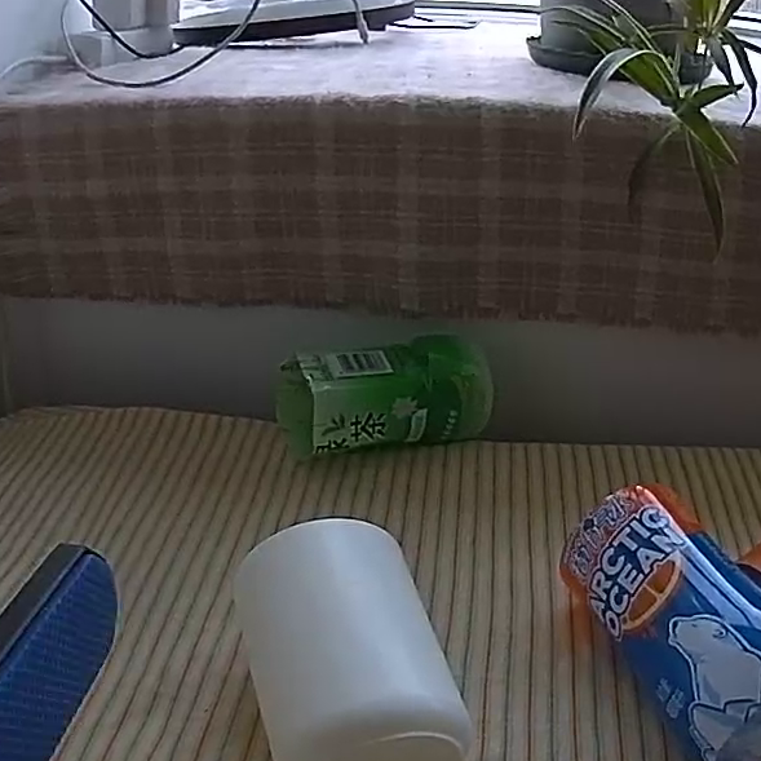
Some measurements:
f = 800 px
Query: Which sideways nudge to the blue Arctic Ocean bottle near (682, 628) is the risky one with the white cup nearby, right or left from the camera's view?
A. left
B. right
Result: A
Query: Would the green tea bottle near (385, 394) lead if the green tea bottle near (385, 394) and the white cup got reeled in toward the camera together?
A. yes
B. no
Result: B
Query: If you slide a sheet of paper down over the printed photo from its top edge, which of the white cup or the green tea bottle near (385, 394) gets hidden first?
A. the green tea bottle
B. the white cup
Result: A
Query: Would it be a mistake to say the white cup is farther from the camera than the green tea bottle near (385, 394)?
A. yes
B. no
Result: A
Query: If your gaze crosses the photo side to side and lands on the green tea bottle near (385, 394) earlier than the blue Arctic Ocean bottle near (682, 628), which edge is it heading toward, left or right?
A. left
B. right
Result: B
